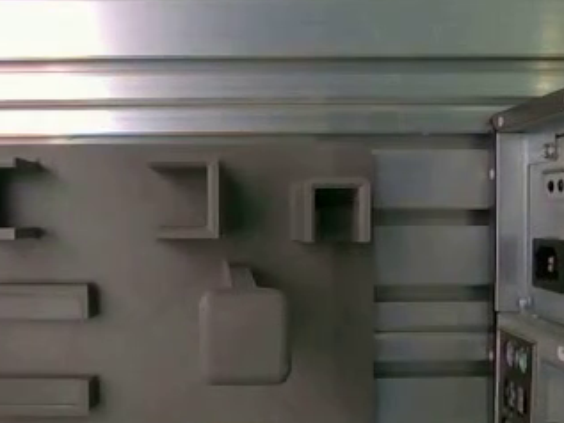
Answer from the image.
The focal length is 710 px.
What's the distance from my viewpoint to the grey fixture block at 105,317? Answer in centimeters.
Approx. 35.5 cm.
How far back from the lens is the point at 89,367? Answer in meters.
Approx. 0.354 m.
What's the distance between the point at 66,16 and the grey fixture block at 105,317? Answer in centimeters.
Approx. 15.8 cm.
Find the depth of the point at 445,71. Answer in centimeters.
Approx. 37.6 cm.
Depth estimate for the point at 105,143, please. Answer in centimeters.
Approx. 36.3 cm.
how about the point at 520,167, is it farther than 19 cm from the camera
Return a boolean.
True
